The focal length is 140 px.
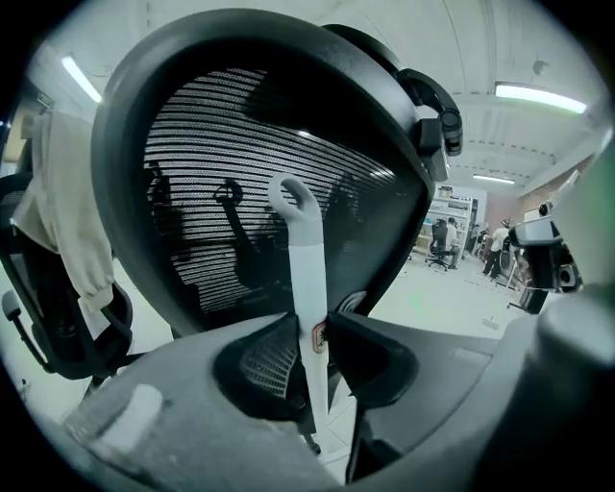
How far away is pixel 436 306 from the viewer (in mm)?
1361

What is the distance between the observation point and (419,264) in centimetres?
290.5

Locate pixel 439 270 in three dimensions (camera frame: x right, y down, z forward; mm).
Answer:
(2947, 643, 2612)

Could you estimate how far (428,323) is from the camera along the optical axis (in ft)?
3.58

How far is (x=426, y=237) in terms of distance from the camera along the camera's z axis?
12.437 ft

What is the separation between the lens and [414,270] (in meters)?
2.51

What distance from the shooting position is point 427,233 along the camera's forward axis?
3.84 meters

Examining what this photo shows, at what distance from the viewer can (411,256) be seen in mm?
3588

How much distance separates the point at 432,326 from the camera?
1.04 m

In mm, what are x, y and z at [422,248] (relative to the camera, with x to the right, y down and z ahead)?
(3614, 199, 3975)

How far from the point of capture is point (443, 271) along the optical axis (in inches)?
100.82

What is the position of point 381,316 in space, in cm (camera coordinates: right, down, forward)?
(70.3, 72.6, 123.6)
